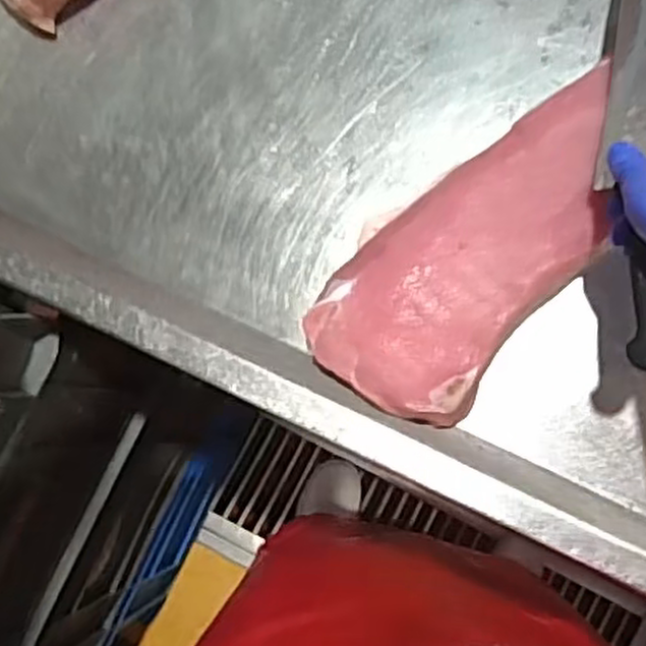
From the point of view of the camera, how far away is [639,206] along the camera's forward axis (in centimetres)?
43.1

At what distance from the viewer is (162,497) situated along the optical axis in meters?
1.15

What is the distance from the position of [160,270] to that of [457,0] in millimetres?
314

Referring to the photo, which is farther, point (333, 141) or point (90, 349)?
point (90, 349)

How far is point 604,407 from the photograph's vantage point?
21.44 inches

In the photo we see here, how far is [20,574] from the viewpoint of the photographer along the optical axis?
0.86 m

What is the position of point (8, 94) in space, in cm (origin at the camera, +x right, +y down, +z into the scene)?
(-23.5, -17.5, 66.2)

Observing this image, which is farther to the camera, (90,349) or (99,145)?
(90,349)

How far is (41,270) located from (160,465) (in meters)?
0.51

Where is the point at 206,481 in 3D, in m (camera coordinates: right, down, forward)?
(-0.186, 0.266, 1.324)

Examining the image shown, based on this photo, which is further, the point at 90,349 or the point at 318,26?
the point at 90,349

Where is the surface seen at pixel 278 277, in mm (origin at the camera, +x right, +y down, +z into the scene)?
(-30, -33, 599)

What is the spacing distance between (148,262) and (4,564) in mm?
397

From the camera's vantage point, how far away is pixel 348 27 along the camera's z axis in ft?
2.07

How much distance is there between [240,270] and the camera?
0.61 m

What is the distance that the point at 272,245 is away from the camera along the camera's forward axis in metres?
0.61

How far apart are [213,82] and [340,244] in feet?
0.55

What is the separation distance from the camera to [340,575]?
2.404 ft

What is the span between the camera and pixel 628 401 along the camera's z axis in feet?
1.77

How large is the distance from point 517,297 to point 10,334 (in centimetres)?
43.6

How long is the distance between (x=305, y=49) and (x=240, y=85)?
0.06m
